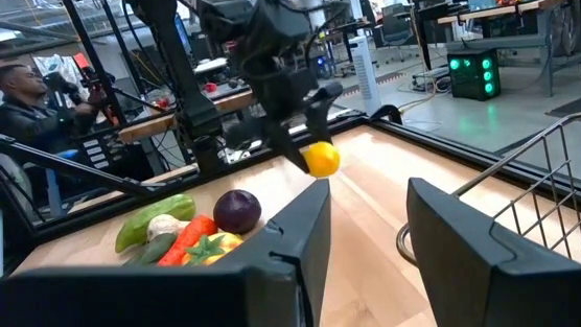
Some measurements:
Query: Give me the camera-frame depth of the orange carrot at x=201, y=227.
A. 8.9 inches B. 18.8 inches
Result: B.
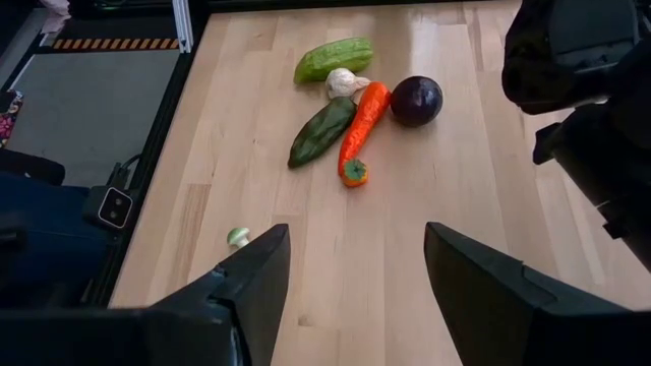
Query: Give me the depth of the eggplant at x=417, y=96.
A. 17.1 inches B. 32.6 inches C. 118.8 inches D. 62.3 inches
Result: A.
